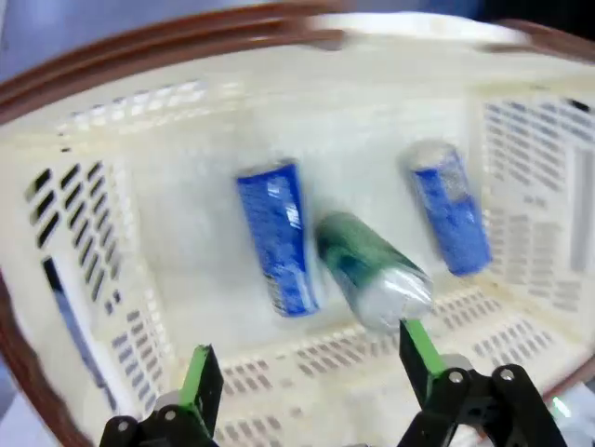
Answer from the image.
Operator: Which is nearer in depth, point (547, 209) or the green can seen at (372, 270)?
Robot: The green can seen at (372, 270).
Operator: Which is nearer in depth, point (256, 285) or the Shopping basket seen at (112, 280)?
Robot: The Shopping basket seen at (112, 280).
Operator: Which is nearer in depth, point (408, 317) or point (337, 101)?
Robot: Point (408, 317).
